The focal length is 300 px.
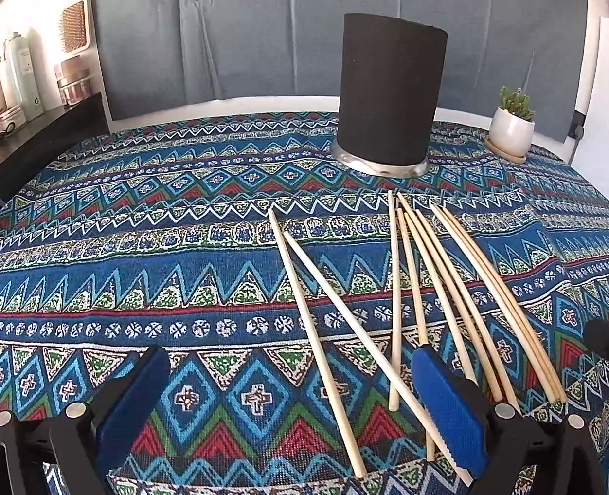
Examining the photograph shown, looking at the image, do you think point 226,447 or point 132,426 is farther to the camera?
point 226,447

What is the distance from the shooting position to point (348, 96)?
0.274 m

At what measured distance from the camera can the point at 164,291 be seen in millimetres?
173

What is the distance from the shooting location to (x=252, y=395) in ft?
0.421

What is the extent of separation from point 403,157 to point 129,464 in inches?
12.87

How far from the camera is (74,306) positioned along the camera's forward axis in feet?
0.515

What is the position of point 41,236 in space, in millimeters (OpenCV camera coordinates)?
(-254, -15, 208)

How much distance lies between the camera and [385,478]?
0.322 feet

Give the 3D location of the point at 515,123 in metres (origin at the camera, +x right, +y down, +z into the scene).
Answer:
(0.332, -0.197, 0.353)

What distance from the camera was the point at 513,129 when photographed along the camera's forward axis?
14.22 inches

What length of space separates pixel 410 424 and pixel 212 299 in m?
0.129

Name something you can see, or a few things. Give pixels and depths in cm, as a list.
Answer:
- white pot (510, 131): 36.6 cm
- patterned tablecloth (62, 286): 16.7 cm
- tall black cylindrical holder (392, 97): 24.8 cm

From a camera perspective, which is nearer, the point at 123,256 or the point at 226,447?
the point at 226,447

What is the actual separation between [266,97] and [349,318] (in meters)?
0.497

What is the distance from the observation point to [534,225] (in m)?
0.235

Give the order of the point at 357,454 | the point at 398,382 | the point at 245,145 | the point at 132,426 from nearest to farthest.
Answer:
the point at 132,426 → the point at 357,454 → the point at 398,382 → the point at 245,145

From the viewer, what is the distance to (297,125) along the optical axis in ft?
1.303

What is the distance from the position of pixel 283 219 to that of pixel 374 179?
4.48 inches
